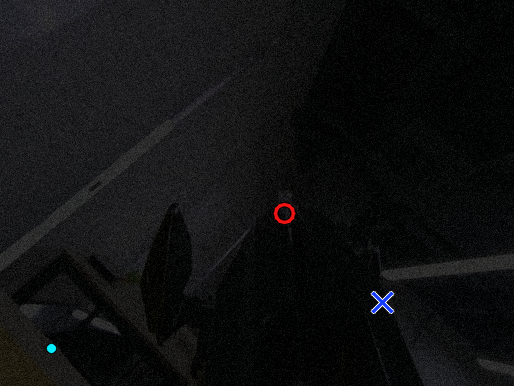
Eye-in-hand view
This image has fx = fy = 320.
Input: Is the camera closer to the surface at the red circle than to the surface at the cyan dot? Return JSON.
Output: {"estimate": true}
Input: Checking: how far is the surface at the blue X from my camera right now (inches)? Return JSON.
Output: {"estimate_in": 2.4}
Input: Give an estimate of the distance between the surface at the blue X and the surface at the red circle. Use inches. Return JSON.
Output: {"estimate_in": 1.6}
